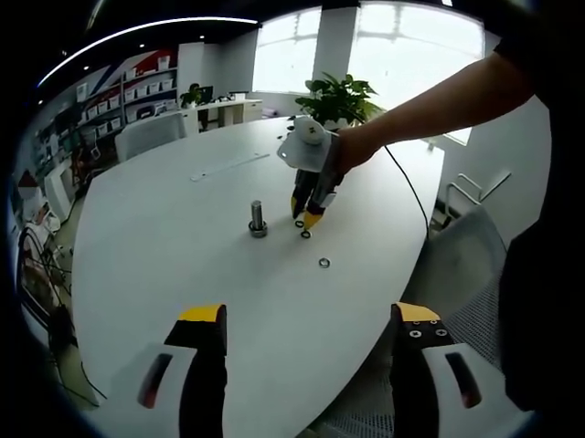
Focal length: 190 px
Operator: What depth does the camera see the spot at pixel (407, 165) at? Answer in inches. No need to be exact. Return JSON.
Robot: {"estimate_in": 30}
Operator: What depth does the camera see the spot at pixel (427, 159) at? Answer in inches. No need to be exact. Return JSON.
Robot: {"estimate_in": 38}
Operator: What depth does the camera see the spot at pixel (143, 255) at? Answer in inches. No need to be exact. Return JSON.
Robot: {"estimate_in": 11}
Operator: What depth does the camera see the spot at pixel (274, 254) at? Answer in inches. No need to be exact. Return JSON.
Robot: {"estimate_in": 12}
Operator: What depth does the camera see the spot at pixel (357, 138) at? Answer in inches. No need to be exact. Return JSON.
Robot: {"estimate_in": 11}
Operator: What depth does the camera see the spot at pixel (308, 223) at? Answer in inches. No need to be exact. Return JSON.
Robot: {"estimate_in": 14}
